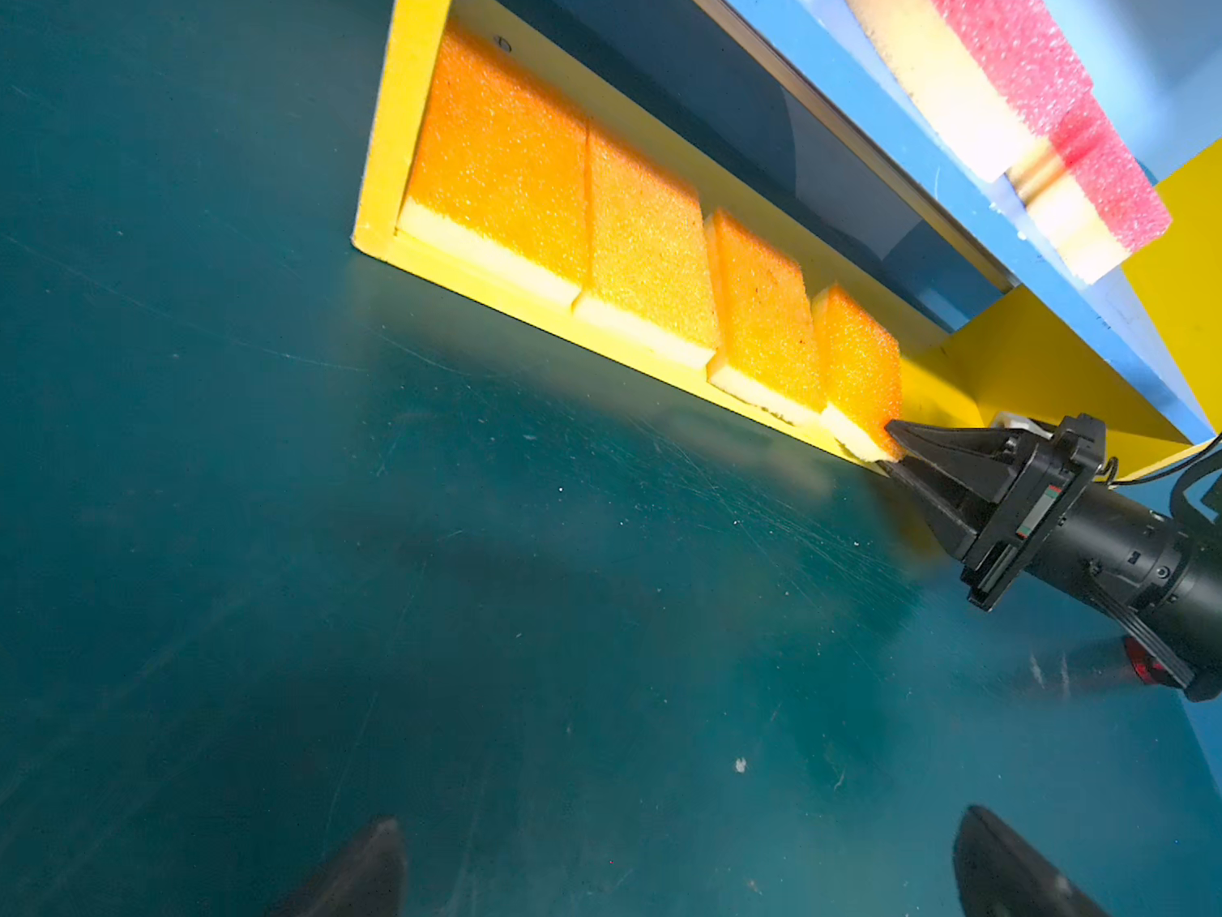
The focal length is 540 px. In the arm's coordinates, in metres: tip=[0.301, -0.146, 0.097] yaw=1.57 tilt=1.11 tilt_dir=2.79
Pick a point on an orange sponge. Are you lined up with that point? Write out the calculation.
Orange sponge: at (861, 359)
Spot straight below the gripper: (498, 844)
Gap right in the picture ≈ 0.175 m
Gap up in the picture ≈ 0.243 m
Picture right, in the arm's axes = (cos(yaw), sin(yaw)) = (cos(1.57), sin(1.57)) = (0.001, 1.000)
Picture up, in the arm's axes = (-sin(yaw), cos(yaw)) = (-1.000, 0.001)
Move = gap right × picture right + gap up × picture up = 0.175 × (0.001, 1.000) + 0.243 × (-1.000, 0.001) = (-0.243, 0.175) m
Target = tip + move = (0.301, -0.146) + (-0.243, 0.175) = (0.058, 0.029) m
Distance to move = √((-0.243)² + 0.175²) = 0.299 m
Lined up (within 0.02 m)? 0.299 ≥ 0.02, so no
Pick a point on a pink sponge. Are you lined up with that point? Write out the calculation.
Pink sponge: at (975, 49)
Spot straight below the gripper: (498, 844)
Gap right in the picture ≈ 0.064 m
Gap up in the picture ≈ 0.204 m
Picture right, in the arm's axes = (cos(yaw), sin(yaw)) = (cos(1.57), sin(1.57)) = (0.001, 1.000)
Picture up, in the arm's axes = (-sin(yaw), cos(yaw)) = (-1.000, 0.001)
Move = gap right × picture right + gap up × picture up = 0.064 × (0.001, 1.000) + 0.204 × (-1.000, 0.001) = (-0.204, 0.064) m
Target = tip + move = (0.301, -0.146) + (-0.204, 0.064) = (0.097, -0.082) m
Distance to move = √((-0.204)² + 0.064²) = 0.214 m
Lined up (within 0.02 m)? 0.214 ≥ 0.02, so no
